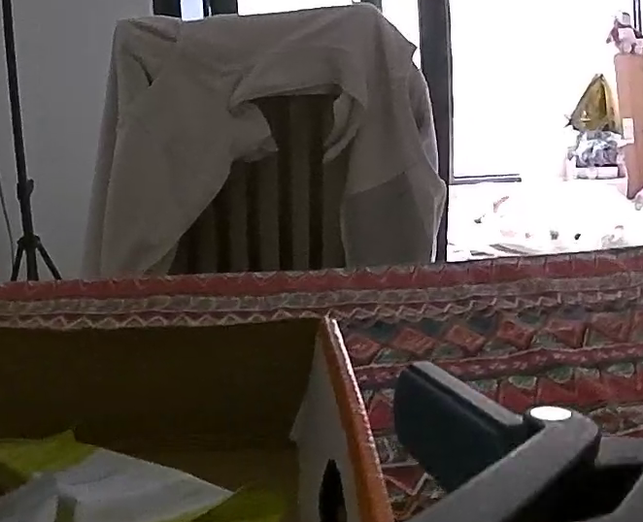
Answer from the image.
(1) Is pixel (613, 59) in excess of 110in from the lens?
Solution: Yes
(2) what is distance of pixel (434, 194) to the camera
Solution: Approximately 43.2in
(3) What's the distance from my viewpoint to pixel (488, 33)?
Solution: Approximately 134.2in
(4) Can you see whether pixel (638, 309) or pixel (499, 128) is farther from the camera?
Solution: Pixel (499, 128)
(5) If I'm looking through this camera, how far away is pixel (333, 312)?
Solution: Approximately 20.5in
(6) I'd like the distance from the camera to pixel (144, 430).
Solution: Approximately 13.3in
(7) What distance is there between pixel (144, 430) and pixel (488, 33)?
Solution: Approximately 134.8in
